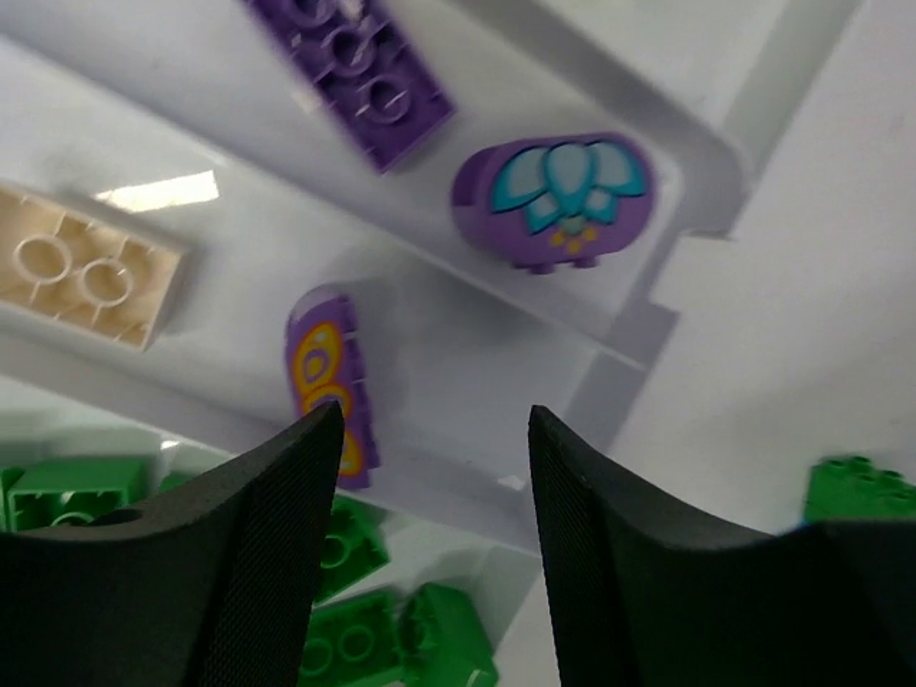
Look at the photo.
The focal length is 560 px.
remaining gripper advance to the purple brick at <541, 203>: 6.3 centimeters
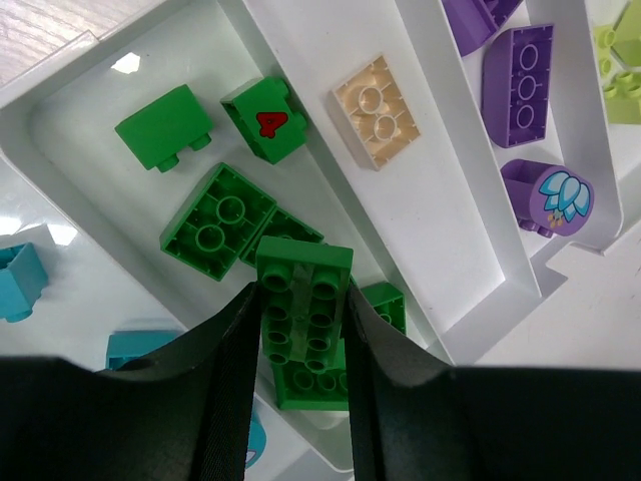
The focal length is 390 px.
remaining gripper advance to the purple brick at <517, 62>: 13.4 centimeters
